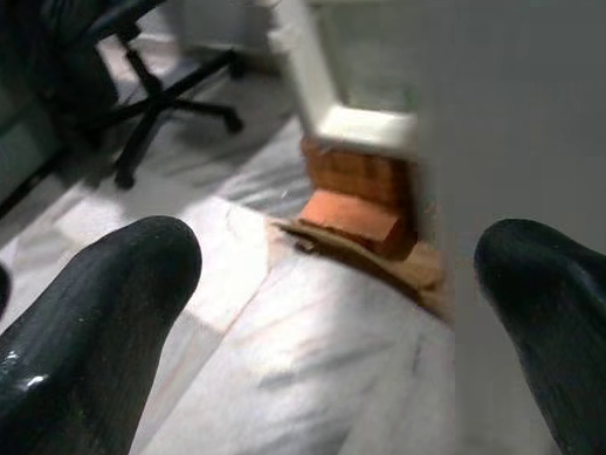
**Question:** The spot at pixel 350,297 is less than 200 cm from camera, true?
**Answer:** Yep.

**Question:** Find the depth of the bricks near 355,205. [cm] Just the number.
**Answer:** 97.5

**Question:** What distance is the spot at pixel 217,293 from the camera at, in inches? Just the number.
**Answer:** 40.3

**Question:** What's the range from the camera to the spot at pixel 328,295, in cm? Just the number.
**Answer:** 94.0

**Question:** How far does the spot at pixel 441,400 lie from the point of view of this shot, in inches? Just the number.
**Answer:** 30.4

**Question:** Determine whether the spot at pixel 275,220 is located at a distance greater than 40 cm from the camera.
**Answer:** Yep.

